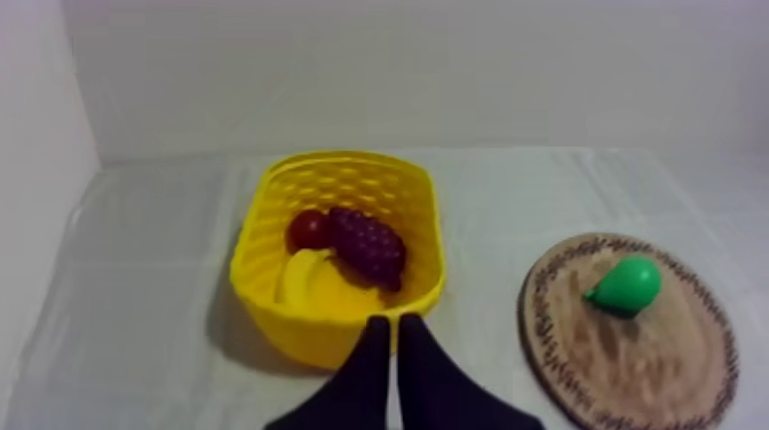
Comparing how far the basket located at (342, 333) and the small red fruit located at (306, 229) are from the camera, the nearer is the basket.
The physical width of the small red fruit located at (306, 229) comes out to 4.7 centimetres.
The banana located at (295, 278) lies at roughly 46.7 centimetres from the camera.
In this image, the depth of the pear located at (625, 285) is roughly 46.2 centimetres.
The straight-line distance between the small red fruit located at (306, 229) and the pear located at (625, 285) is 38.3 centimetres.
